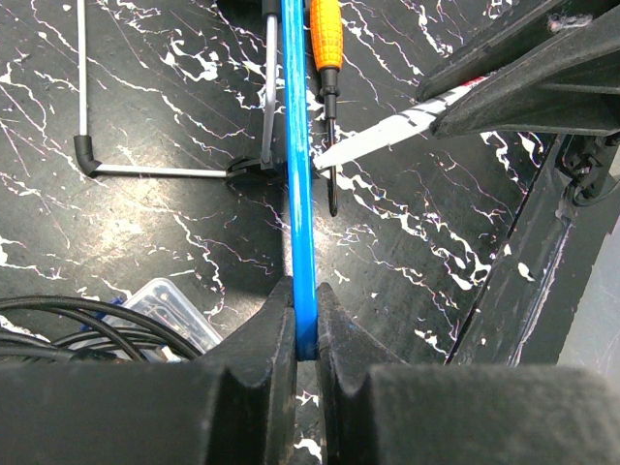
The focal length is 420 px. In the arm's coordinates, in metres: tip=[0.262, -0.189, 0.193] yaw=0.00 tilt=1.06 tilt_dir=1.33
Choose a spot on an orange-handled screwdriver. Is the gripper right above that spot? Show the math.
Orange-handled screwdriver: at (325, 63)
Where the gripper would land: (213, 288)
Offset right in the picture ≈ 0.079 m
Offset up in the picture ≈ 0.183 m
Picture right, in the arm's axes = (cos(yaw), sin(yaw)) = (cos(0.00), sin(0.00)) = (1.000, 0.000)
Picture up, in the arm's axes = (-sin(yaw), cos(yaw)) = (0.000, 1.000)
Move = offset right · picture right + offset up · picture up = 0.079 · (1.000, 0.000) + 0.183 · (0.000, 1.000) = (0.079, 0.183) m
Target = tip + move = (0.262, -0.189) + (0.079, 0.183) = (0.341, -0.006) m
Length of the move = √(0.079² + 0.183²) = 0.199 m
Lined up (within 0.02 m)? 0.199 ≥ 0.02, so no
